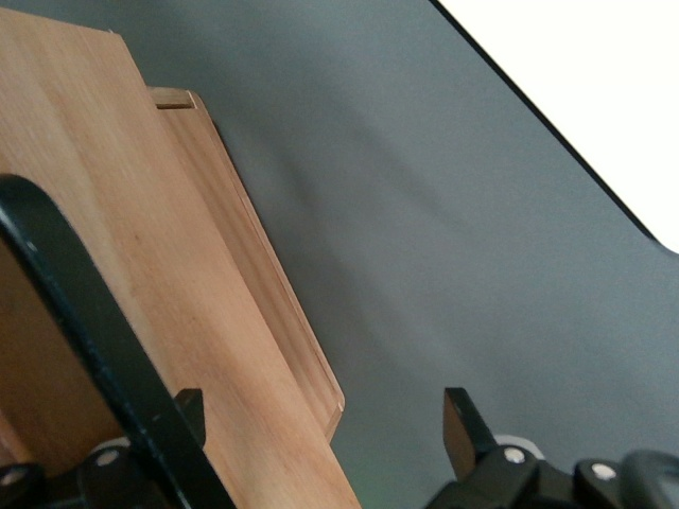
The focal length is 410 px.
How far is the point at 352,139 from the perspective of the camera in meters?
0.343

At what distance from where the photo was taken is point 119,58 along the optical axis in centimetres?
18.2

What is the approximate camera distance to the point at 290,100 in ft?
1.140

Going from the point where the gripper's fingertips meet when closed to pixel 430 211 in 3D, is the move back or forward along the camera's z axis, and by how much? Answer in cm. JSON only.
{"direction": "forward", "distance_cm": 18.9}

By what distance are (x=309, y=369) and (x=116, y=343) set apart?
306mm

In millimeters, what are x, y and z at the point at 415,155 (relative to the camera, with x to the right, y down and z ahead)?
(57, -81, 331)

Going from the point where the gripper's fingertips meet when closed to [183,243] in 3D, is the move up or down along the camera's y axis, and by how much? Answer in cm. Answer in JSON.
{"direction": "up", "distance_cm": 5.8}

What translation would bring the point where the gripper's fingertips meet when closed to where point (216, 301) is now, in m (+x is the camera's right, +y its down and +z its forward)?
(-0.050, -0.031, 0.036)

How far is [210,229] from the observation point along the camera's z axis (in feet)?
0.669

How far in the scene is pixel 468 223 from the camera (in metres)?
0.337

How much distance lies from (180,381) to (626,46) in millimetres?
329

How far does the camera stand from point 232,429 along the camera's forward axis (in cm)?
17.1

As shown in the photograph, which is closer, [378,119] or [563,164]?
[563,164]

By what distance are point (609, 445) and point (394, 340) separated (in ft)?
0.702

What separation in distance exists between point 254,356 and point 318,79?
0.237 meters

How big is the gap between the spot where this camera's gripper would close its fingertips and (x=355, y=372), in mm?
279

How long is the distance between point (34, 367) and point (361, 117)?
28.5cm

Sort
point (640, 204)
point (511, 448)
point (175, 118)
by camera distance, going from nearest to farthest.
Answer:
point (511, 448) → point (640, 204) → point (175, 118)

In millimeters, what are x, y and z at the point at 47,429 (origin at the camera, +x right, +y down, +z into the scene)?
(-81, 48, 110)

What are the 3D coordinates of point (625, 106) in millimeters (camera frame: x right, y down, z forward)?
(192, -102, 277)

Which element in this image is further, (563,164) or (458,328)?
(458,328)

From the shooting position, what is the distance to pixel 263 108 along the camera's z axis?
14.07 inches

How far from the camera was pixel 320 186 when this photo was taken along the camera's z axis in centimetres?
36.6

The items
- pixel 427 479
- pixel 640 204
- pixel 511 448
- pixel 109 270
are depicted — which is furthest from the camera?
pixel 427 479

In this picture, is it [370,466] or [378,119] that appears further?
[370,466]

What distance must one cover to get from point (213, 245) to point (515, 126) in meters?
0.234

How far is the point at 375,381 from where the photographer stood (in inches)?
16.55
